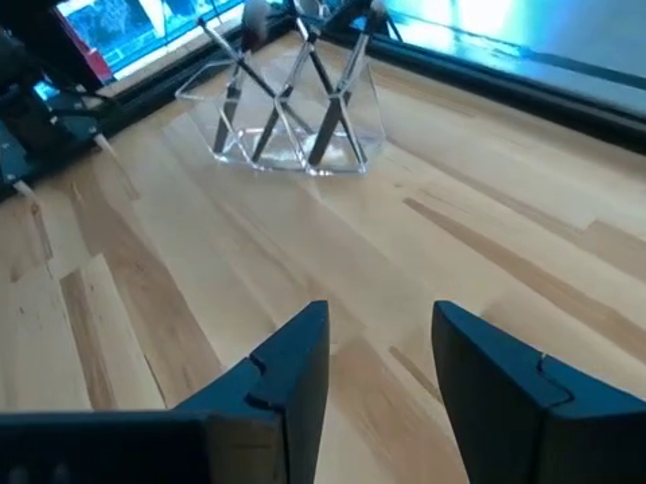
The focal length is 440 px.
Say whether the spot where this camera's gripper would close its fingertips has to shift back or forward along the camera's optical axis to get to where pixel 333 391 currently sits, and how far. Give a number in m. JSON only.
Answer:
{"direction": "forward", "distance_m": 0.149}

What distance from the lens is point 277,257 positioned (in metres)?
0.34

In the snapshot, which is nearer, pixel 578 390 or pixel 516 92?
pixel 578 390

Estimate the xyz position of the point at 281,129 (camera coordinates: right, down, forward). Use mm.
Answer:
(-42, -117, 456)

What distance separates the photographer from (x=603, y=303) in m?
0.24

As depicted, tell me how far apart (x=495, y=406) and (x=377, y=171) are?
12.53 inches

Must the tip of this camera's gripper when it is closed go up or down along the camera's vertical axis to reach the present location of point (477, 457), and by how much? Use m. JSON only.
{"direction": "down", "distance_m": 0.022}

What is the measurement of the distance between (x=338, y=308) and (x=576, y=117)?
0.794 feet

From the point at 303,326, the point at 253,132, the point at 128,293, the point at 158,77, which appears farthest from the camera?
the point at 158,77

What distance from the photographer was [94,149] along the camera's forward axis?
57.8 cm

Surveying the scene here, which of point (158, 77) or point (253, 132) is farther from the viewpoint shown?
point (158, 77)

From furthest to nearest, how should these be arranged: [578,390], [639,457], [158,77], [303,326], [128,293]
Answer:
[158,77] → [128,293] → [303,326] → [578,390] → [639,457]

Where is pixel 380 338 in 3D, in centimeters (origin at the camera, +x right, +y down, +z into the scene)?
(3.6, 6.0, 27.0)

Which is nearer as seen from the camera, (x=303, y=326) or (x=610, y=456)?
(x=610, y=456)

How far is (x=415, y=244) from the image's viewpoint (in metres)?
0.31

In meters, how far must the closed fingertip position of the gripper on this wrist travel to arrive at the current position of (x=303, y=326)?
0.03

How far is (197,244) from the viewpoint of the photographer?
387 millimetres

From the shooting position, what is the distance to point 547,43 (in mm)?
1969

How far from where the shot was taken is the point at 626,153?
11.90 inches

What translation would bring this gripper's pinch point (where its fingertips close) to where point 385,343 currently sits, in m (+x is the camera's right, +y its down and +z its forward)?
(0.022, 0.044, 0.159)

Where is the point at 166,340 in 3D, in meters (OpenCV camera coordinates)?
(-0.114, 0.072, 0.324)

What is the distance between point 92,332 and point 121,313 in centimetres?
2.6

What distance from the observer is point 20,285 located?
426 millimetres

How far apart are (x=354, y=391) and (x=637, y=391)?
144 mm

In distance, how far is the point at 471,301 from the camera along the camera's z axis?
0.872 feet

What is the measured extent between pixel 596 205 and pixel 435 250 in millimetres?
112

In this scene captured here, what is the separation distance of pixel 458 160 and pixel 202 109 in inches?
13.84
